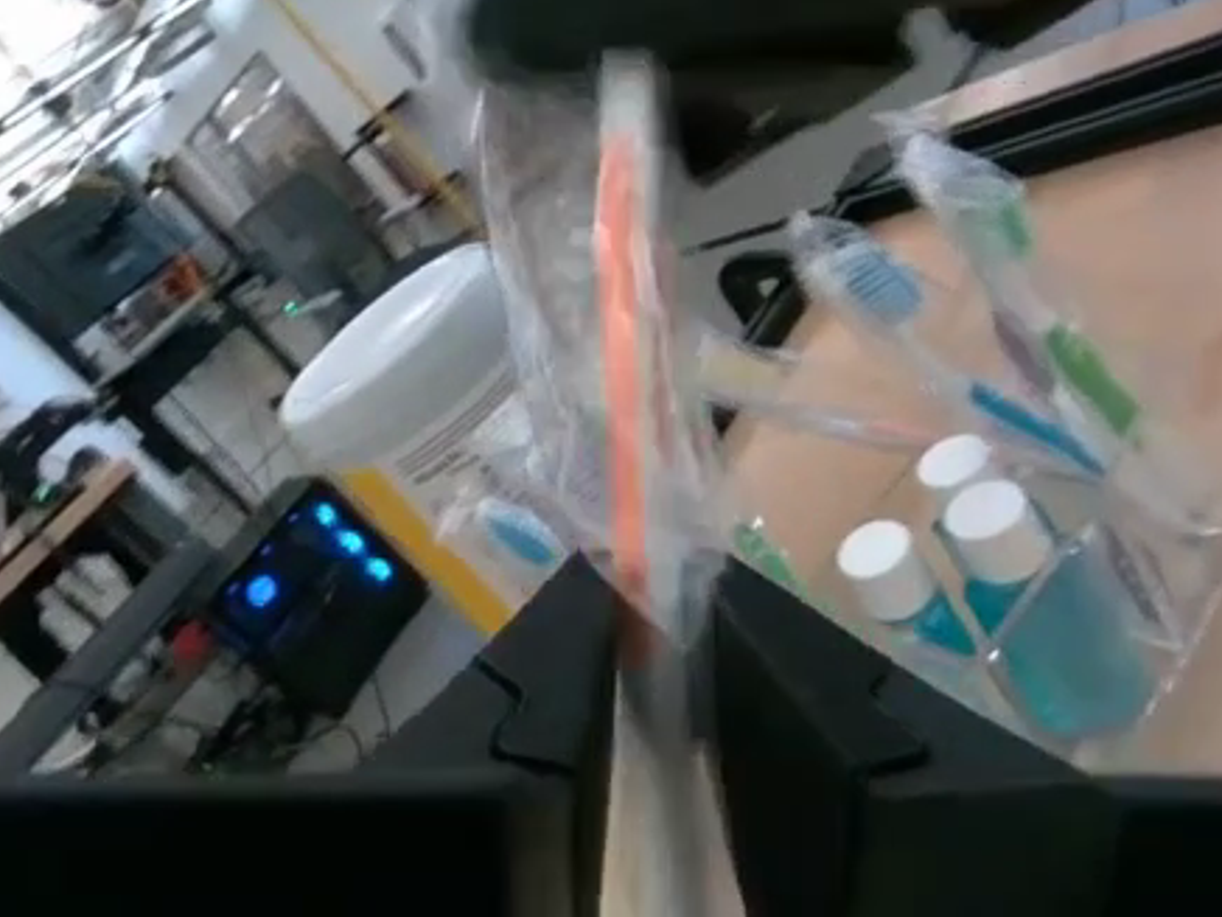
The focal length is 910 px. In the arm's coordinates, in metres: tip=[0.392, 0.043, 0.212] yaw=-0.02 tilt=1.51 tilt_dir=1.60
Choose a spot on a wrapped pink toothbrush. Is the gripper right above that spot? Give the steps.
Wrapped pink toothbrush: pixel (623, 441)
Going straight down, the gripper lands: below the picture
Offset right in the picture: about 0.008 m
Offset up in the picture: about -0.006 m, ignoring height (the point only appears above the landing spot because of the viewpoint)
Picture right, in the arm's axes = (cos(yaw), sin(yaw)) = (cos(-0.02), sin(-0.02)) = (1.000, -0.020)
Picture up, in the arm's axes = (-sin(yaw), cos(yaw)) = (0.020, 1.000)
Move = offset right * picture right + offset up * picture up = 0.008 * (1.000, -0.020) + (-0.006) * (0.020, 1.000) = (0.008, -0.006) m
Goal = tip + move = (0.392, 0.043) + (0.008, -0.006) = (0.400, 0.037) m
Length of the move = sqrt(0.008^2 + (-0.006)^2) = 0.010 m
Lined up (within 0.02 m)? 0.010 < 0.02, so yes
